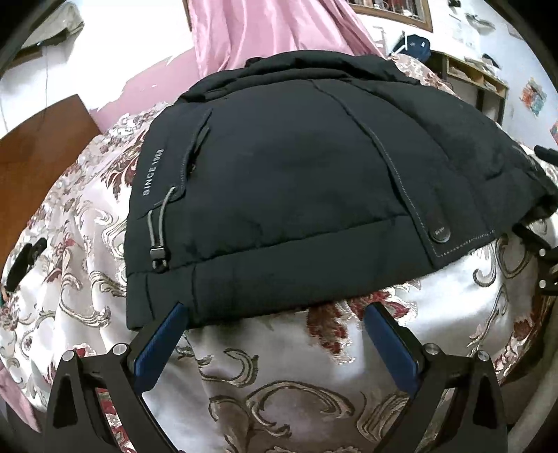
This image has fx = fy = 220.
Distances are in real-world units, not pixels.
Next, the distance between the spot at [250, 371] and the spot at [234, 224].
Taking depth into account, the spot at [250, 371] and the spot at [234, 224] are 3.6 in apart.

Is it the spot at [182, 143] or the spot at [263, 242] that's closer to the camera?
Measured from the camera, the closer of the spot at [182, 143] and the spot at [263, 242] is the spot at [263, 242].

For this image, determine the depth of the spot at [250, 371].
The spot at [250, 371] appears at a camera distance of 4.7 in.

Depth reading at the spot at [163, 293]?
The z-distance from the camera to the spot at [163, 293] is 4.8 in.

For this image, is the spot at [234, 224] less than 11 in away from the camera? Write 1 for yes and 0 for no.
1

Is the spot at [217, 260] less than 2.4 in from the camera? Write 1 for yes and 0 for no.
0

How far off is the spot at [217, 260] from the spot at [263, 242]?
The distance of the spot at [263, 242] from the spot at [217, 260] is about 1.1 in.

